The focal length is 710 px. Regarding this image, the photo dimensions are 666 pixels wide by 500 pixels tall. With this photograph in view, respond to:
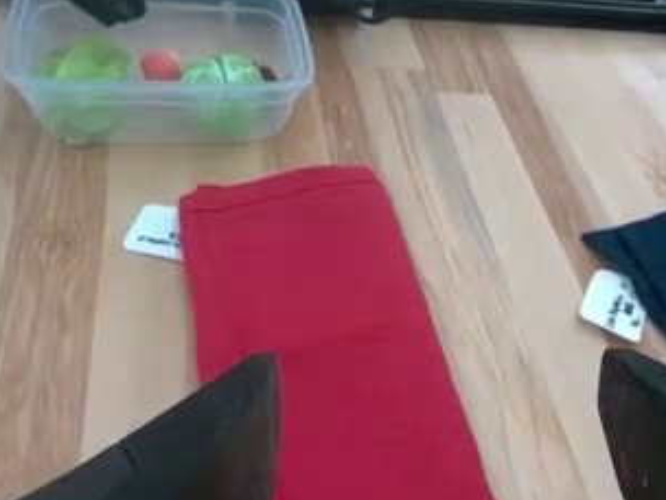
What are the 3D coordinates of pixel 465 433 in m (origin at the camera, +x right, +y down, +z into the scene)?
(0.061, 0.083, 0.321)

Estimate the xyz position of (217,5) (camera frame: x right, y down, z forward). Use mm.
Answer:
(-78, -168, 493)

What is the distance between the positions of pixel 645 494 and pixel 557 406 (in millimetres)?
269

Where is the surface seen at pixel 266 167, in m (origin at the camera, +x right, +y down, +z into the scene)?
(-0.040, -0.050, 0.439)

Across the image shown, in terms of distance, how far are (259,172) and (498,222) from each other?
0.149 metres

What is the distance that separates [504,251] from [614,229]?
0.078 meters

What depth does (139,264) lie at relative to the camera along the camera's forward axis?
37.5cm

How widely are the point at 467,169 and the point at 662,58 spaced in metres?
0.272

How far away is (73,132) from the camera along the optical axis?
0.424 m

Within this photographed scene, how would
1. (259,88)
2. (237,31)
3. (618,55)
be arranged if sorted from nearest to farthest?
(259,88) → (237,31) → (618,55)

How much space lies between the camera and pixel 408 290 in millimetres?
371

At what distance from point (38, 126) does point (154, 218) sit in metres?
0.108

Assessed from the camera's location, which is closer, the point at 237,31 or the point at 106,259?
the point at 106,259

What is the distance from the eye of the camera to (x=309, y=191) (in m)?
0.408

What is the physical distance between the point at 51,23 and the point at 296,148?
0.561 ft

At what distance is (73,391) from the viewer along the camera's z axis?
1.053 feet

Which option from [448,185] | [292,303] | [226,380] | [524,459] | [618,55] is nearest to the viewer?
[226,380]

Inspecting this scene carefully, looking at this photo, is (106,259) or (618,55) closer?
(106,259)

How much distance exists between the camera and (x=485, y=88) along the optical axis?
53.4cm

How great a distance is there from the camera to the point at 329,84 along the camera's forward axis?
51.0cm

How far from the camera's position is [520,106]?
20.61 inches

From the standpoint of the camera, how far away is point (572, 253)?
42.1 cm
